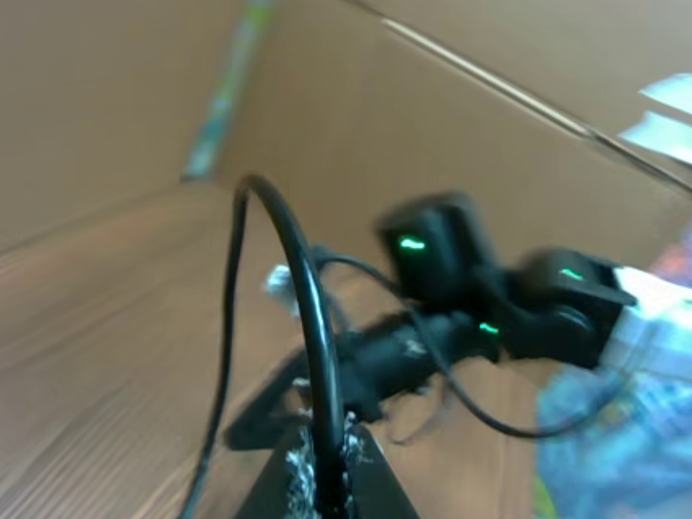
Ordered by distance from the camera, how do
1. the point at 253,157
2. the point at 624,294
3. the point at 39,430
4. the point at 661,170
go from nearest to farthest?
the point at 624,294 → the point at 39,430 → the point at 661,170 → the point at 253,157

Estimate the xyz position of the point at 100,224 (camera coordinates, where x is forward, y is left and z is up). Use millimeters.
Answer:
(844, 395, 56)

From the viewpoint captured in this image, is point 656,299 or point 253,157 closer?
point 656,299

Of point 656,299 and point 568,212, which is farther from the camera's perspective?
point 568,212

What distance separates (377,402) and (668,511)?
28.2 centimetres

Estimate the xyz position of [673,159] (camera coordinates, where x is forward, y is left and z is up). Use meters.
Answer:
(0.824, -0.507, 0.156)

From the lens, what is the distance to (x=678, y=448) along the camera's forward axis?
99.8 cm

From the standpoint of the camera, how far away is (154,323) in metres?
0.721

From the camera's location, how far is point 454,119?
91.2 centimetres

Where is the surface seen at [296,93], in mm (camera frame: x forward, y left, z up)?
(994, 94, 311)

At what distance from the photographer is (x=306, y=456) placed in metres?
0.078

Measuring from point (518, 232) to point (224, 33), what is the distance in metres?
0.619

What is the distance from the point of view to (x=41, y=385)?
57.3 centimetres

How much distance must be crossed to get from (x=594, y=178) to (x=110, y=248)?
2.559 ft

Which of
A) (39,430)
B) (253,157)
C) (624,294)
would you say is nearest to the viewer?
(624,294)

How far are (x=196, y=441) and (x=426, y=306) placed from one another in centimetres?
36.7

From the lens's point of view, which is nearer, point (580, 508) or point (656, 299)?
point (656, 299)

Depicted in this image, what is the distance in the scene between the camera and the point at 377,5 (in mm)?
889

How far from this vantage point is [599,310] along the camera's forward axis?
0.334 metres

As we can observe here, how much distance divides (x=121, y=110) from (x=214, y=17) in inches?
8.87

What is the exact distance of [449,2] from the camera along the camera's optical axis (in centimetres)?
85.1

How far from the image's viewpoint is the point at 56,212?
2.507ft

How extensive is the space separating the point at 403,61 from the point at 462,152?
7.32 inches
